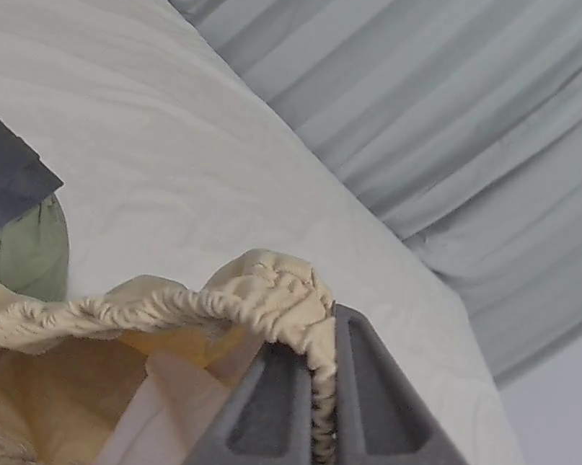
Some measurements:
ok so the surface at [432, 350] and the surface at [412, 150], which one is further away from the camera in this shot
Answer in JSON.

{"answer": "surface at [412, 150]"}

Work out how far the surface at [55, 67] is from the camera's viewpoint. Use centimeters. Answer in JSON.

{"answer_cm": 44.9}

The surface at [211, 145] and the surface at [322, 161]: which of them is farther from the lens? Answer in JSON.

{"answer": "surface at [322, 161]"}

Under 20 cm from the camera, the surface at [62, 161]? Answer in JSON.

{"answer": false}

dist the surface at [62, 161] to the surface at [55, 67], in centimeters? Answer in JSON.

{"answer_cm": 16.8}

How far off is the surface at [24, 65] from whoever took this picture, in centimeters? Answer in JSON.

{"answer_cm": 39.8}

